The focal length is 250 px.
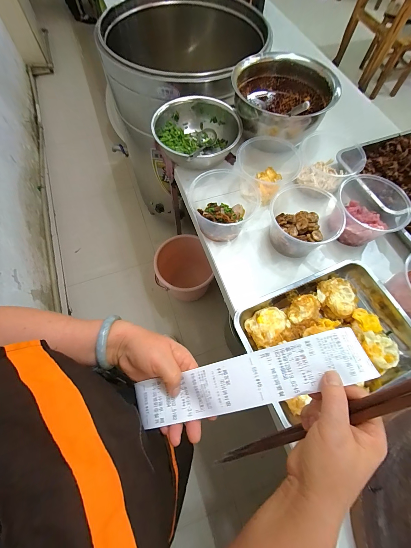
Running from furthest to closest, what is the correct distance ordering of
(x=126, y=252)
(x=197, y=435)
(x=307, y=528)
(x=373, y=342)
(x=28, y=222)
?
(x=126, y=252) → (x=28, y=222) → (x=373, y=342) → (x=197, y=435) → (x=307, y=528)

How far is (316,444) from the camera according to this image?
221 millimetres

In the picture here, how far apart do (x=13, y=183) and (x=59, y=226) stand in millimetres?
373

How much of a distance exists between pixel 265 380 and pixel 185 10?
1556 mm

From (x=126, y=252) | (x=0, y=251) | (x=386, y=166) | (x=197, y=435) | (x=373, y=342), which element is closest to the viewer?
(x=197, y=435)

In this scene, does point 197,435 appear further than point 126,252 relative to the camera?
No

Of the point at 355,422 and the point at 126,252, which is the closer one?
the point at 355,422

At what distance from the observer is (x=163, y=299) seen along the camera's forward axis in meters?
1.396

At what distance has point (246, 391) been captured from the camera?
276mm

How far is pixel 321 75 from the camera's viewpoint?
0.765 metres

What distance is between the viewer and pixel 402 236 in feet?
2.083

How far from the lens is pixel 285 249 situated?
615 millimetres

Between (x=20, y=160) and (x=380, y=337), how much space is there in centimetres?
191.5

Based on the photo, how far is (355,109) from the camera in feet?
2.651

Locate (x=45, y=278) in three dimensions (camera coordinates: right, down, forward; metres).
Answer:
(-0.821, 0.022, 1.256)

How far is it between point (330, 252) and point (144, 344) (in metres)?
0.559

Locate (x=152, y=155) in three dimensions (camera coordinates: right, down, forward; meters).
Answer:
(-0.230, -0.519, 1.070)

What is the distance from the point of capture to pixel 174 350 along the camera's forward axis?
12.17 inches

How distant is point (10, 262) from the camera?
1.017m

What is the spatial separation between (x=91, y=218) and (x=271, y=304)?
5.190 ft

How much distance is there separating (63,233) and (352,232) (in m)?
1.645

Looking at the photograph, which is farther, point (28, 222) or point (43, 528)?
point (28, 222)

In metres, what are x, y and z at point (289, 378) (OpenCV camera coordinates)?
(0.092, 0.114, 0.267)
